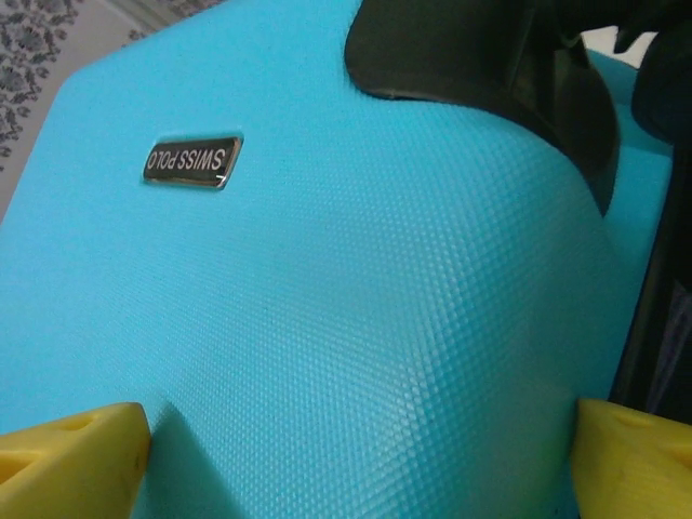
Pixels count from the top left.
claw tip to the SWISS POLO badge seen at x=193, y=161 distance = 8.6cm.
